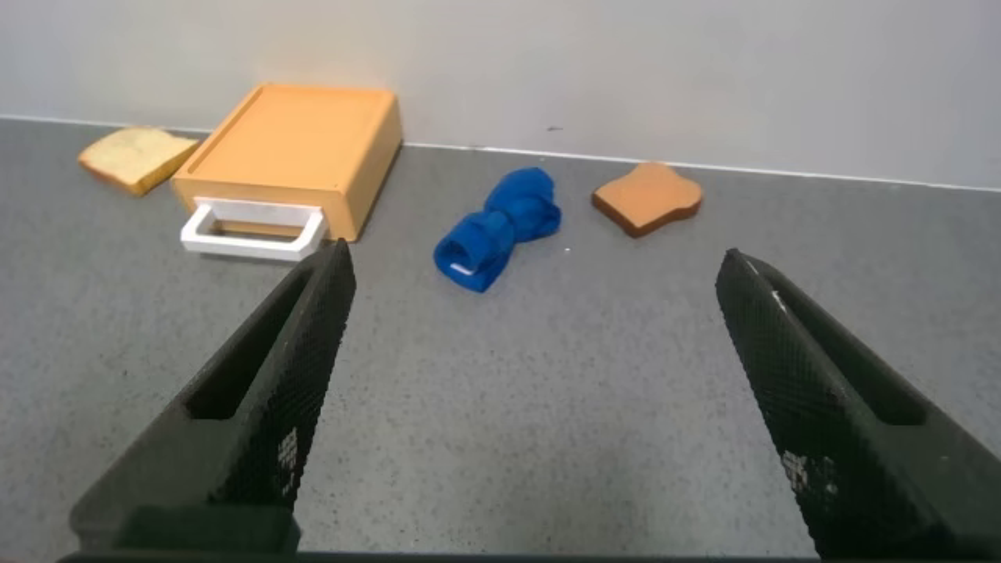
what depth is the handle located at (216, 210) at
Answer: About 38.6 centimeters.
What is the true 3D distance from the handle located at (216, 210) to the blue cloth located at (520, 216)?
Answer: Roughly 23.2 centimeters in a straight line.
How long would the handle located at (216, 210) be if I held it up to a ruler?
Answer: It's about 10.7 centimeters long.
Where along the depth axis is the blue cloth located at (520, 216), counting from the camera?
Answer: The depth is 36.7 centimeters.
